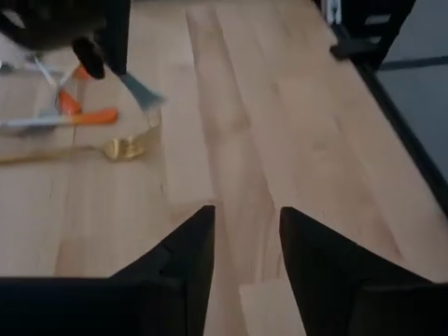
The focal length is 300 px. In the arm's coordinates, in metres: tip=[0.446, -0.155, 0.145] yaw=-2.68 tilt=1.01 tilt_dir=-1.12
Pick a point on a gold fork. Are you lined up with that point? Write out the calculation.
Gold fork: pixel (55, 153)
Spot straight below the gripper: (237, 315)
Gap right in the image: about -0.177 m
Gap up in the image: about 0.144 m
Image right, in the arm's axes = (cos(yaw), sin(yaw)) = (cos(-2.68), sin(-2.68)) = (-0.895, -0.445)
Image up, in the arm's axes = (-sin(yaw), cos(yaw)) = (0.445, -0.895)
Move = gap right * image right + gap up * image up = -0.177 * (-0.895, -0.445) + 0.144 * (0.445, -0.895) = (0.222, -0.050) m
New position = tip + move = (0.446, -0.155) + (0.222, -0.050) = (0.668, -0.205) m
Length of the move = sqrt(0.222^2 + (-0.050)^2) = 0.228 m
Lined up (within 0.02 m)? 0.228 >= 0.02, so no
